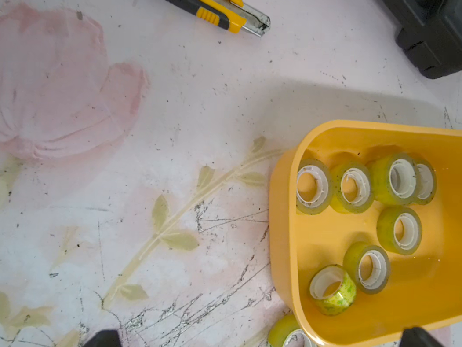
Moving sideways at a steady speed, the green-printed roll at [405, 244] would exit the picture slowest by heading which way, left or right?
left
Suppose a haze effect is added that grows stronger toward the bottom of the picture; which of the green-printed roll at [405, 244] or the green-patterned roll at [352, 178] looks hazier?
the green-printed roll
